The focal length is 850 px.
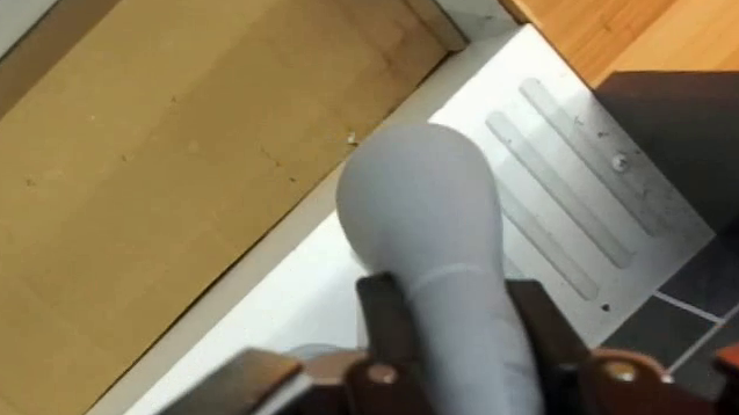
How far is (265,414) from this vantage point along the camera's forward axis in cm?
11.4

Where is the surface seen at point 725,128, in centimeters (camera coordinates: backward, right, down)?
(-26.7, 10.7, -2.4)

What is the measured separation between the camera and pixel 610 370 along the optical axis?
0.435 feet

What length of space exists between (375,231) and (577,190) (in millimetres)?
181

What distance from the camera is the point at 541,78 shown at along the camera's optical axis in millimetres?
333

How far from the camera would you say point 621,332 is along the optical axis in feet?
1.10

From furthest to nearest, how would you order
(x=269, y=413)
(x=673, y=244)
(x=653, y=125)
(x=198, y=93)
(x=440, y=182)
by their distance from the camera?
(x=198, y=93)
(x=673, y=244)
(x=653, y=125)
(x=440, y=182)
(x=269, y=413)

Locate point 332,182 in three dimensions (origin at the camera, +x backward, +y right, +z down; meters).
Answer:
(-0.402, -0.018, -0.012)

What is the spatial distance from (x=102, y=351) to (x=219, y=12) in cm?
17.9

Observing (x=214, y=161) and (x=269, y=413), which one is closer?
(x=269, y=413)

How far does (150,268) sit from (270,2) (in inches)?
5.63

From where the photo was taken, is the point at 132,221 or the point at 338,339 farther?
the point at 132,221

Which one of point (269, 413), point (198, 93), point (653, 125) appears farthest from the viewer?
point (198, 93)

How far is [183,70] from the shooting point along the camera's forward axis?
1.338ft

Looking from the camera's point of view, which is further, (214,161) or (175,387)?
(214,161)

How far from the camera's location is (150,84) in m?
0.41

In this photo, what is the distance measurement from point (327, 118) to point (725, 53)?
0.18 meters

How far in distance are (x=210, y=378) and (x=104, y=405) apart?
0.998 feet

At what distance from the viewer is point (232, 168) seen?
0.42 m

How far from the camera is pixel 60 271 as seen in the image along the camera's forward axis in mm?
411

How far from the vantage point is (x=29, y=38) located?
0.39 meters

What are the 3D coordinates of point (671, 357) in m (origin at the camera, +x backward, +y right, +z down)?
(-0.300, 0.104, 0.052)

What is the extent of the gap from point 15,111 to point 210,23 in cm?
10.1
